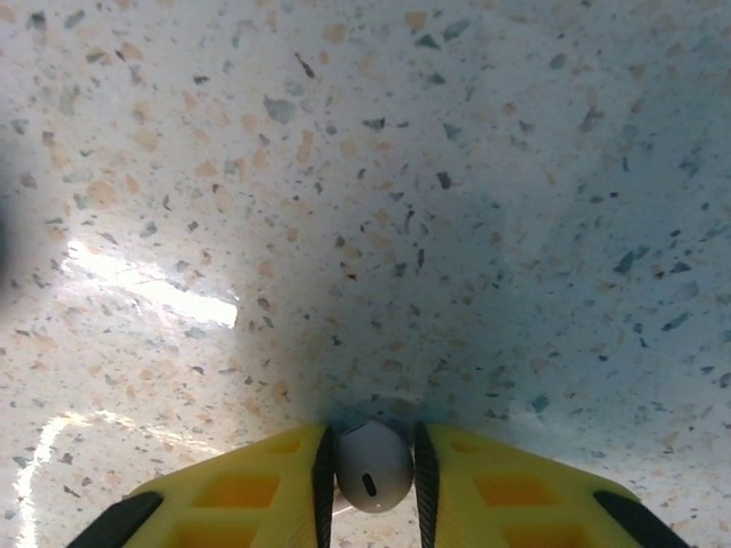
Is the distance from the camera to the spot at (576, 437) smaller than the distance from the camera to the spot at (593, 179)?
no

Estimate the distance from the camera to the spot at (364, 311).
approximately 8.0 cm

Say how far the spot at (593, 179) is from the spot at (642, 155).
approximately 0.8 cm

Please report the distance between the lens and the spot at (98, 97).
approximately 6.7 cm

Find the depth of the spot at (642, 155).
approximately 6.9 cm

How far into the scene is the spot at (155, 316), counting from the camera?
approximately 8.2 cm

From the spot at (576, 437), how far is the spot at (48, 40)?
approximately 11.5 cm

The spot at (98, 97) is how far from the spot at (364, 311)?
approximately 5.4 cm

